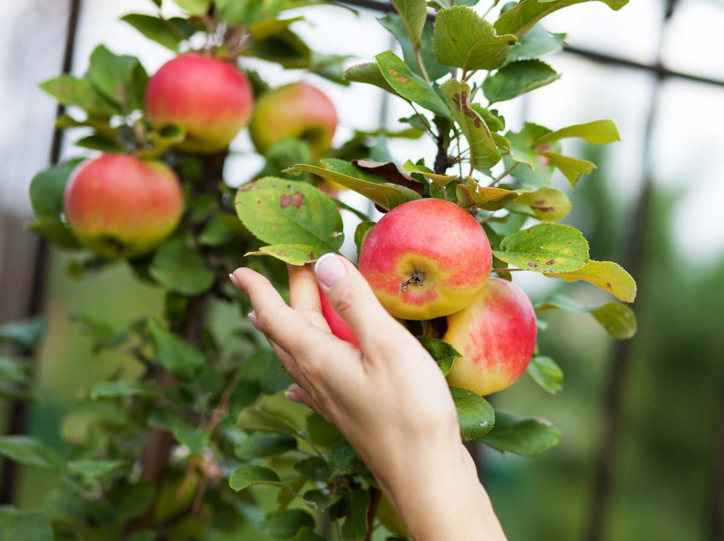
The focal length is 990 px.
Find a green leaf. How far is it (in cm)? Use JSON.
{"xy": [359, 183], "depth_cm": 53.9}
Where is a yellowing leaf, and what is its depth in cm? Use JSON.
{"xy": [604, 278], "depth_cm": 55.1}
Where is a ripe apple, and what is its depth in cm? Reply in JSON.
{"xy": [426, 259], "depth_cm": 51.6}
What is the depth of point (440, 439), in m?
0.469
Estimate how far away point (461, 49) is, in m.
0.554
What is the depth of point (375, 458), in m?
0.478
